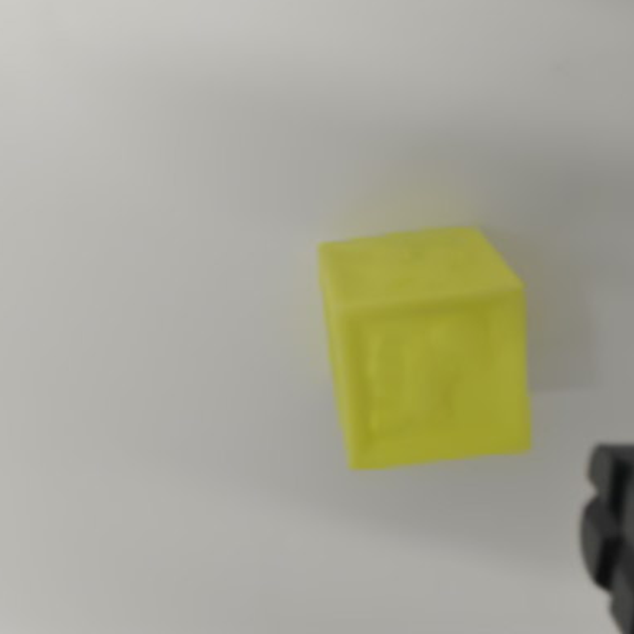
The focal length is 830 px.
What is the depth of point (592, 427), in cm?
30.1
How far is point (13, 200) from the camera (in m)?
0.28
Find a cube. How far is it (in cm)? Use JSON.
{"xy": [424, 305], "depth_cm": 23.9}
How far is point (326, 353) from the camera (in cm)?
29.4
